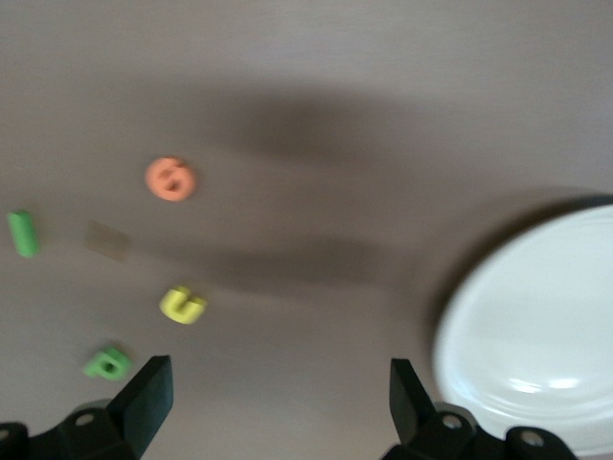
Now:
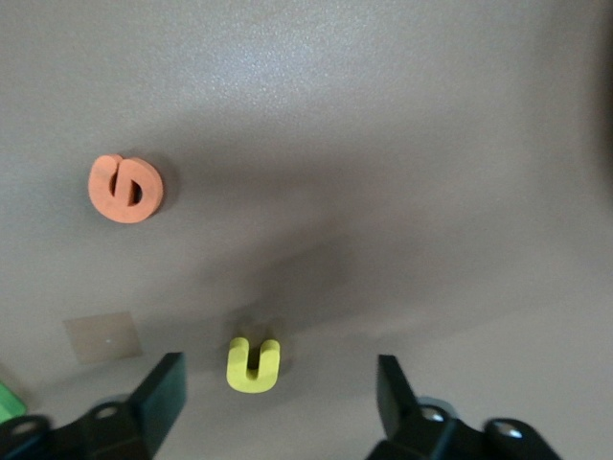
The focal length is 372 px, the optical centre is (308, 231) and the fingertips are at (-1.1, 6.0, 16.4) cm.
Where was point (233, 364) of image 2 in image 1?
[168, 298]
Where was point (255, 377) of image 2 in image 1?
[180, 312]
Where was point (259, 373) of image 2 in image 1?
[184, 311]
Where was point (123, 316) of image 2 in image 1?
[125, 237]
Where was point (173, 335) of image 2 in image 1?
[144, 268]
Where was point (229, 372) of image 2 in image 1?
[163, 301]
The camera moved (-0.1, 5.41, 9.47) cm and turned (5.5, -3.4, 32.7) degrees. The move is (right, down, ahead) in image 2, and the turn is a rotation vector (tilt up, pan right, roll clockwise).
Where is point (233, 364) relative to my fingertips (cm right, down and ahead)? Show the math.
In image 1: (168, 298)
Lens distortion: small
Corrected for the turn = (168, 298) rotated by (-5.5, 3.4, -32.7) degrees = (256, 393)
Shift in y = 393 - 364 = 29 px
Pixels from centre = 393 - 231 = 162 px
Depth = (focal length * move down - pixels from centre * move ahead) / shift = (372 * 5.41 - 162 * 9.47) / 29 = (2012.52 - 1534.14) / 29 = 478.38 / 29 = 16.5 cm
Right of the camera = (x - centre x) * depth / focal length = (233 - 308) * 16.5 / 372 = -3.3 cm
Down from the camera = (y - centre y) * depth / focal length = (364 - 231) * 16.5 / 372 = 5.9 cm
From the fingertips = (right, down, depth) - fingertips = (-3.3, 5.9, 16.5) - (-1.1, 6.0, 16.4) = (-2.2, -0.1, 0.1) cm
Is that point where the fingertips would close? maybe
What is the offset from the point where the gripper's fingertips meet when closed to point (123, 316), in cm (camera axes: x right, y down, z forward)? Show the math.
In image 1: (125, 237)
Lens distortion: small
Corrected for the turn = (125, 237) rotated by (-5.5, 3.4, -32.7) degrees = (189, 362)
Shift in x = 189 - 123 = 66 px
Pixels from centre = 189 - 308 = -119 px
Depth = (focal length * move right - pixels from centre * move ahead) / shift = (372 * (-0.1) - (-119) * 9.47) / 66 = (-37.2 - (-1126.93)) / 66 = 1089.73 / 66 = 16.5 cm
Right of the camera = (x - centre x) * depth / focal length = (123 - 308) * 16.5 / 372 = -8.2 cm
Down from the camera = (y - centre y) * depth / focal length = (316 - 231) * 16.5 / 372 = 3.8 cm
From the fingertips = (right, down, depth) - fingertips = (-8.2, 3.8, 16.5) - (-1.1, 6.0, 16.4) = (-7.1, -2.2, 0.1) cm
Is that point where the fingertips would close? no
